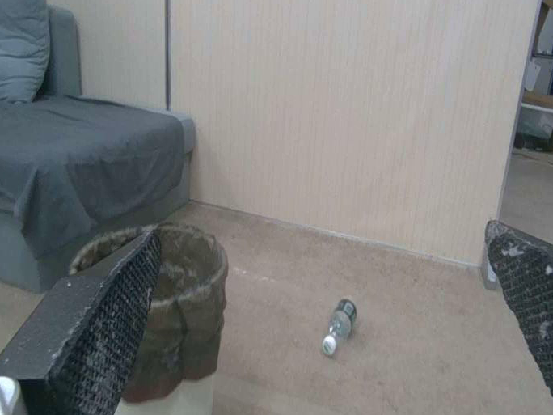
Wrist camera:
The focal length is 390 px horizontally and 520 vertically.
1. What is the depth value of point 444,135?
~1.33 m
2. Please give distance of point 169,91 from point 306,236.
~0.72 m
3. Quick one: point 443,369 nearer the lens than point 187,144? Reply YES or NO.
YES
4. I'd like the distance from the camera to point 306,236.
~1.46 m
5. From where this photo was taken, how far away is point 307,403?
~0.79 m
6. Quick one: depth of point 216,124?
~1.59 m
7. Based on this photo, what's the distance between point 187,144 and point 307,403?
~1.01 m
8. Along the viewing direction, how far away is point 169,91?
~1.62 m
